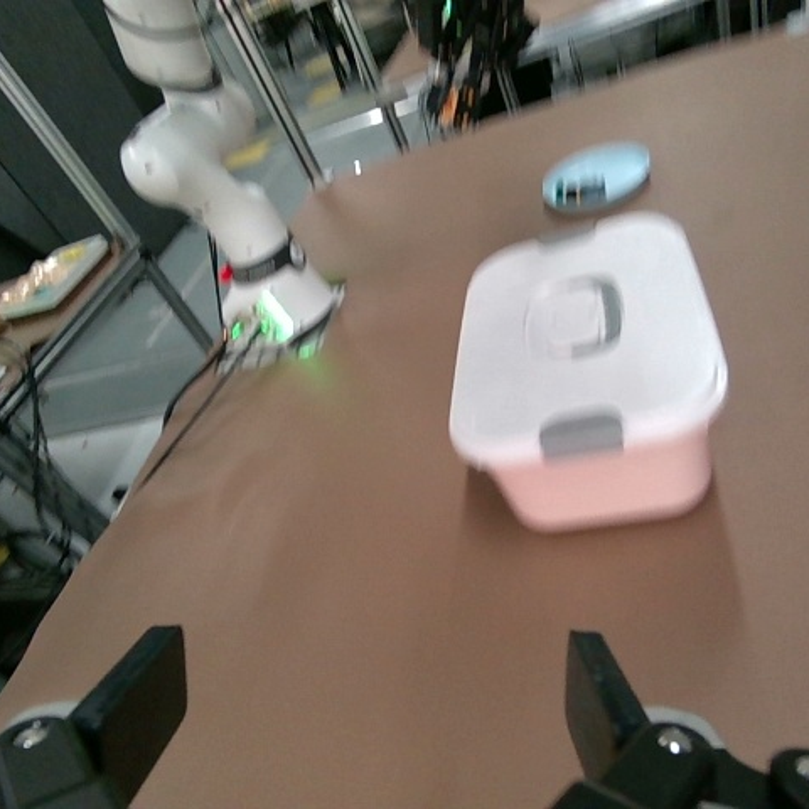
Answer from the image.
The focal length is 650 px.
Query: How much more forward travel do the fingers need to be level with the box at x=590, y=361? Report lengths in inches. No need to be exact. Just the number.
Result: 15
Query: For the next grasp on the box, shift left or shift right?
Result: right
Query: The box relative to the end effector axis, up/down, as seen from the wrist camera? Report lengths in inches. No need to be exact. Just the number. Use signs: + is down.
Result: -2
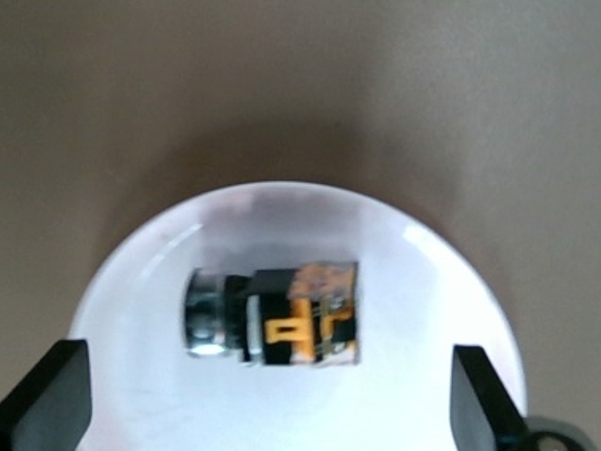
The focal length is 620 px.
Query: How much more forward travel do the fingers need to be level with the orange switch at x=275, y=313? Report lengths in inches. No need to be exact. Just the number.
Result: 2
